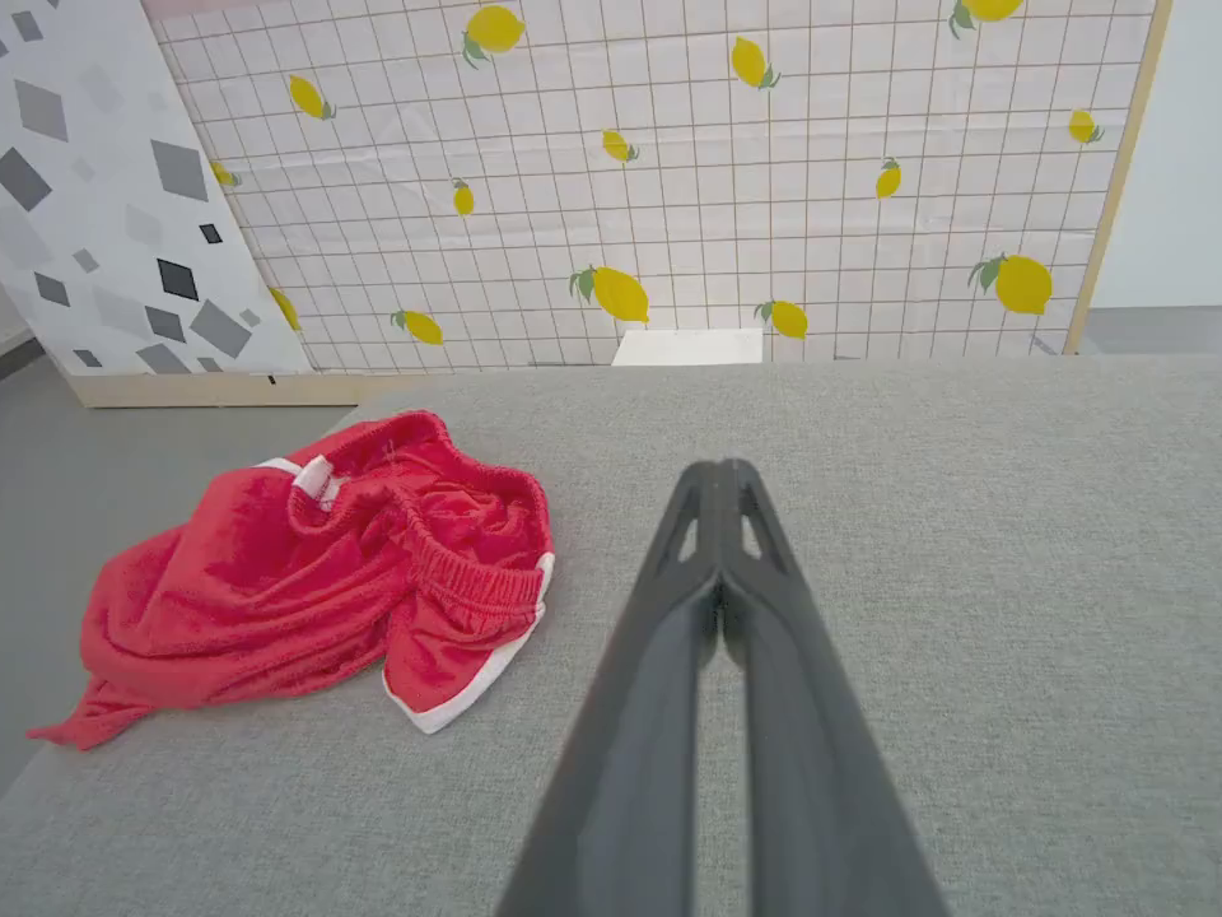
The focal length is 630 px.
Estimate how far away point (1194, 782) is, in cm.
19.7
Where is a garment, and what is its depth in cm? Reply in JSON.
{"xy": [355, 555], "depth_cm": 26.5}
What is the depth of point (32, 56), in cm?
80.6
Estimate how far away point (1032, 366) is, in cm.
42.5
